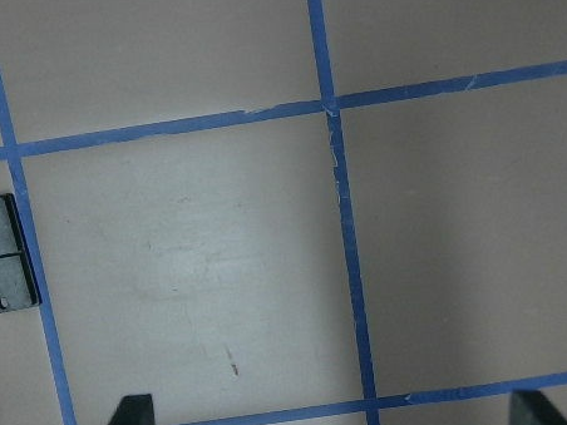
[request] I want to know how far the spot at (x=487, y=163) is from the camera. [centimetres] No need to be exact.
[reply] Roughly 43 cm from the viewpoint.
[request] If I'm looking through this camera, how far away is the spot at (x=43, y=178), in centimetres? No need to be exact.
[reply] 44 cm, roughly.
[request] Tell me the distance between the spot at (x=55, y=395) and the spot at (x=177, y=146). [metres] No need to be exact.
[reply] I get 0.23 m.
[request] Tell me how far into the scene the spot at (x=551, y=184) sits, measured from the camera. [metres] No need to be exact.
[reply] Somewhere near 0.44 m.
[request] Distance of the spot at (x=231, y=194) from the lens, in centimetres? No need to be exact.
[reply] The camera is 44 cm from the spot at (x=231, y=194).
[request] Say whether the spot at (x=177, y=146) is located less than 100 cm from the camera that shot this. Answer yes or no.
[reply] yes
